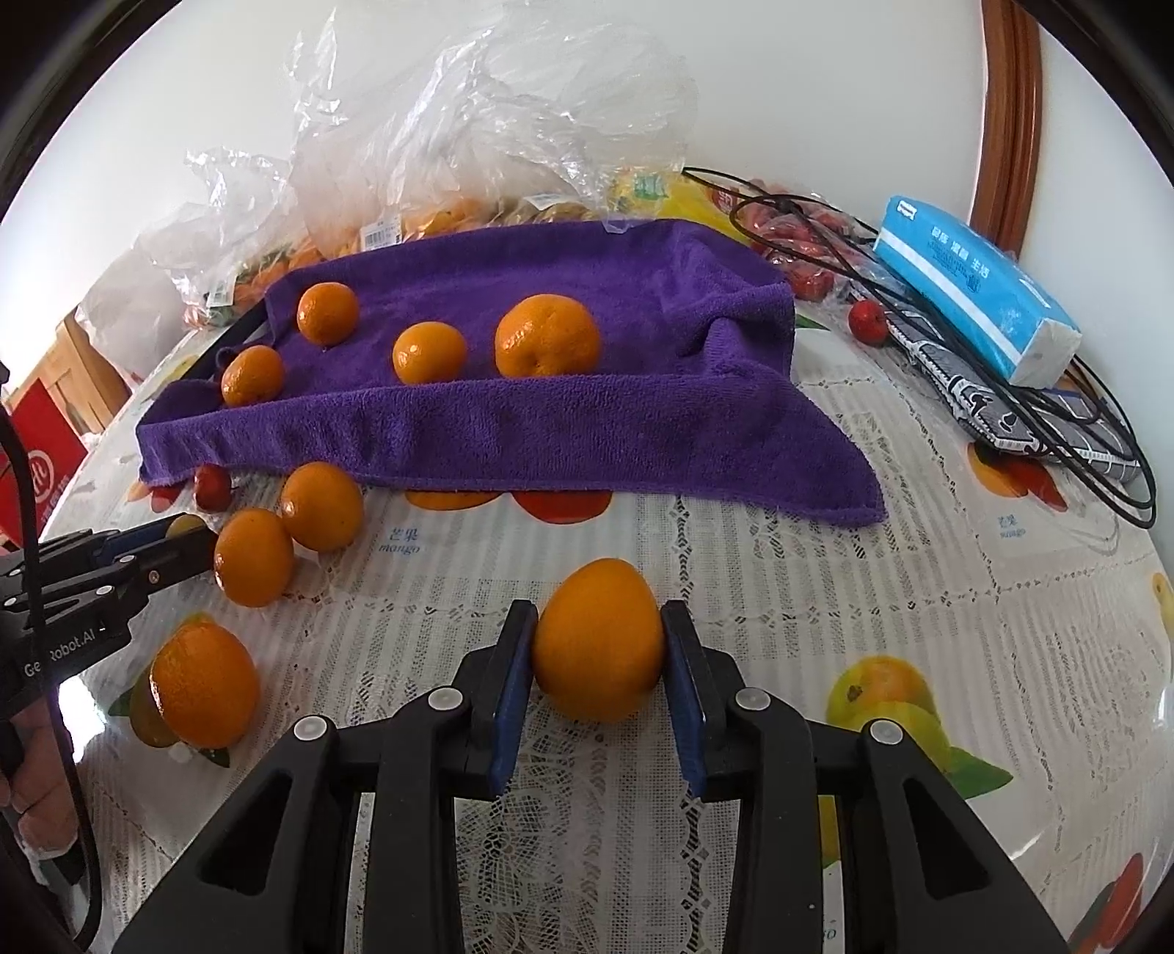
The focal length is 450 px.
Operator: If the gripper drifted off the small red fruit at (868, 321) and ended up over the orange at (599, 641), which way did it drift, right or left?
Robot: left
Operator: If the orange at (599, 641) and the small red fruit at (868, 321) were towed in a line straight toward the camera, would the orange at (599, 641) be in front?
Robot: yes
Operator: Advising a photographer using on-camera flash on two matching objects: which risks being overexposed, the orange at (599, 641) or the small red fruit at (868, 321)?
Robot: the orange
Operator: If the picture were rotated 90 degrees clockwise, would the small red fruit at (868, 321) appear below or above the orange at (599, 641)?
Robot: below
